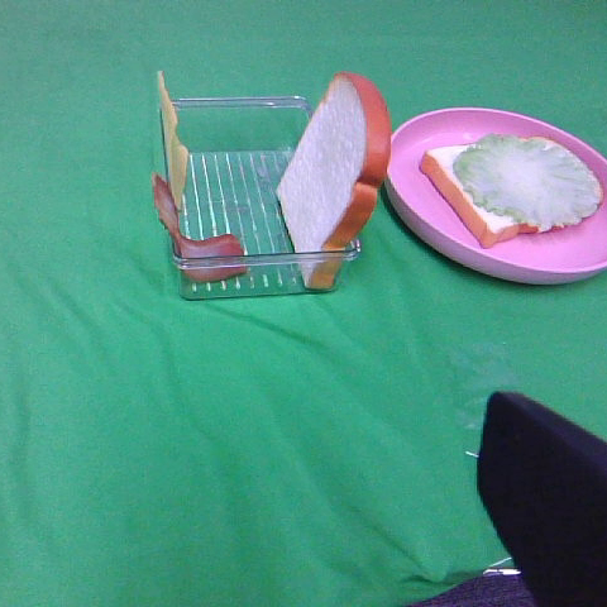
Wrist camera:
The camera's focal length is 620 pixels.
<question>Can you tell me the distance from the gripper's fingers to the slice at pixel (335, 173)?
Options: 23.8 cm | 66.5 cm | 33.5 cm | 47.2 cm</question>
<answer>33.5 cm</answer>
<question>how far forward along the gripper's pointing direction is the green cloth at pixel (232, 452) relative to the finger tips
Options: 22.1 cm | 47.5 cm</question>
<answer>22.1 cm</answer>
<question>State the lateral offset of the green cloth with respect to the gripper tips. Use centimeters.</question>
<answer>Right 0.6 cm.</answer>
